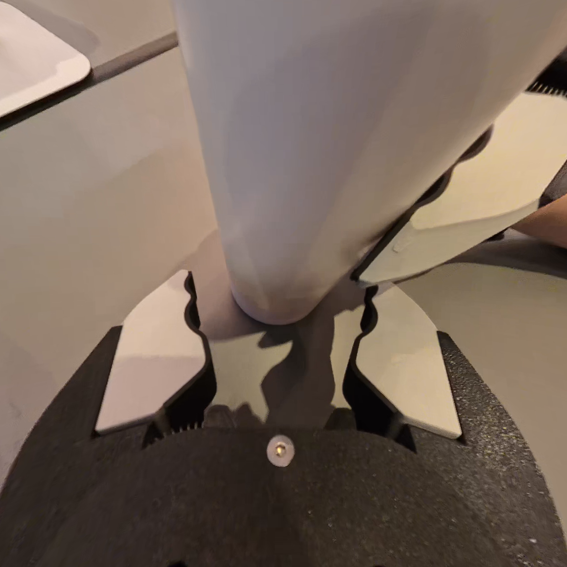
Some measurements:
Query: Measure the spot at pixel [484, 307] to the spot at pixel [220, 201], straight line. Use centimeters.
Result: They're about 23.5 centimeters apart.
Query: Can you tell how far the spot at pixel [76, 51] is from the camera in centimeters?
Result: 24.8 centimeters or so.
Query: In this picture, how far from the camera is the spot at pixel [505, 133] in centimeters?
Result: It's roughly 7.2 centimeters from the lens.
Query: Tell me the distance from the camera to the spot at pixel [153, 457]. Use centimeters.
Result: Maybe 4.8 centimeters.
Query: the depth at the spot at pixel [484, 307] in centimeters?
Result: Depth: 20.4 centimeters.
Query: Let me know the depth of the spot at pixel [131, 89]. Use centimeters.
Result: Maybe 24.4 centimeters.
